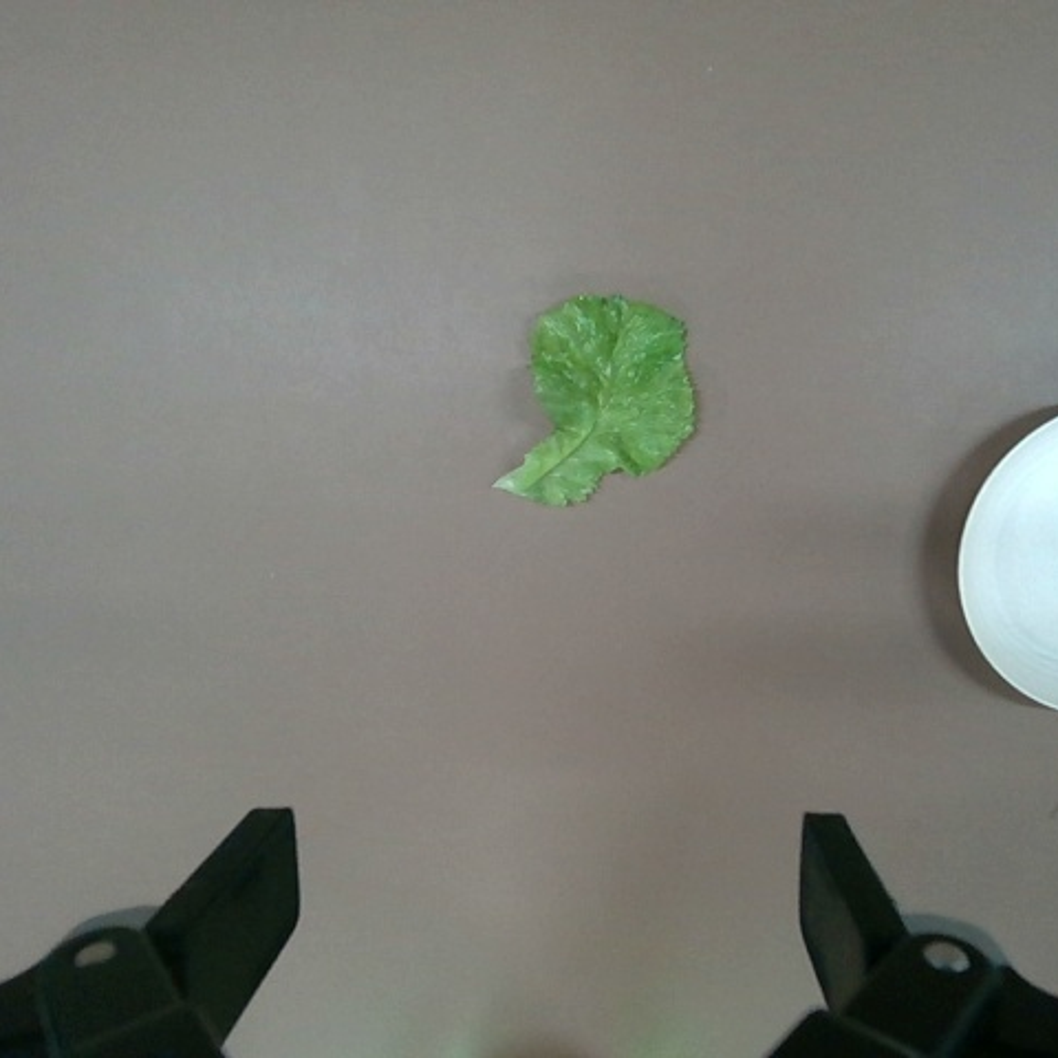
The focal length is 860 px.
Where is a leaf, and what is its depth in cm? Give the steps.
Position in the image: (611, 384)
Edge pixels: (583, 499), (632, 303)
Size in pixels = sqrt((632 - 583)^2 + (499 - 303)^2) = 202 px
True size ≈ 14.2 cm
Depth = focal length * true size / size in pixels = 860 * 14.2 / 202 = 60.5 cm
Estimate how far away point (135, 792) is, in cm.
66.7
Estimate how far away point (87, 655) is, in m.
0.651
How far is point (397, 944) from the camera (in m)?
0.681
